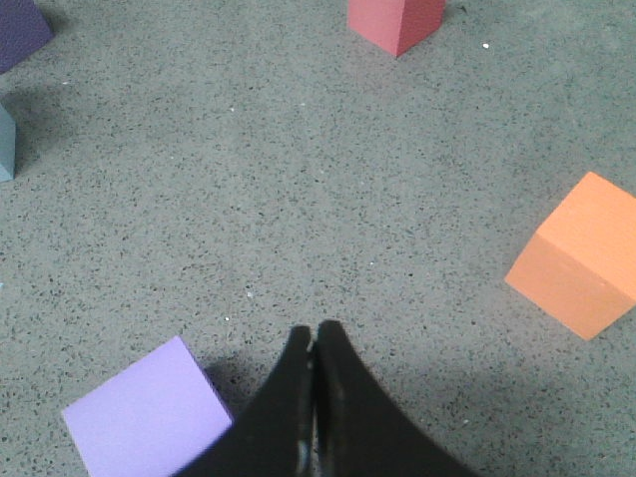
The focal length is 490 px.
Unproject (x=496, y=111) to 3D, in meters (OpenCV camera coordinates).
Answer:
(0.146, -0.104, 0.404)

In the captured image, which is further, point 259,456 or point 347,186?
point 347,186

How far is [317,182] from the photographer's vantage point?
1.209ft

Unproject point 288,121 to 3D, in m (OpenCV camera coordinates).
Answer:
(-0.024, -0.096, 0.400)

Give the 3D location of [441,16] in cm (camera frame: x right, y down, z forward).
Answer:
(11.3, -20.2, 44.7)

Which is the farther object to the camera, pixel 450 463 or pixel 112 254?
pixel 112 254

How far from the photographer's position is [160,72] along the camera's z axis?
43.0 centimetres

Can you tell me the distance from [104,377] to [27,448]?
2.04 inches

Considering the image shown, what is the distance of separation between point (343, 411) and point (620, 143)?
398mm

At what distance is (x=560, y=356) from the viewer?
0.301 m

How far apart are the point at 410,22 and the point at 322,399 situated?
39.5 centimetres

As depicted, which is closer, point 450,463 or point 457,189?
point 450,463

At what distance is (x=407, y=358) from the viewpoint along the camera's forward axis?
301mm

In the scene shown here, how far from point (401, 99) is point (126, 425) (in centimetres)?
31.6

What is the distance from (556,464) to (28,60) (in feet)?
1.664

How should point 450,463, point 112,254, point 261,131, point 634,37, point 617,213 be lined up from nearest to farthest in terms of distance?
point 450,463, point 617,213, point 112,254, point 261,131, point 634,37

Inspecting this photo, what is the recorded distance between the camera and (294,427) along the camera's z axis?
0.243 ft

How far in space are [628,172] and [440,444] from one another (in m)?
0.251

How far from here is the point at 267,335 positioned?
30.8 centimetres

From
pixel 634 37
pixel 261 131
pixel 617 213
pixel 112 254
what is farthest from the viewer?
pixel 634 37

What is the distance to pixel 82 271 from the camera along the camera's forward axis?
331mm

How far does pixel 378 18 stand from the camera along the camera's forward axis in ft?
1.389

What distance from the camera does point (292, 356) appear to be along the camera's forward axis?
3.82 inches
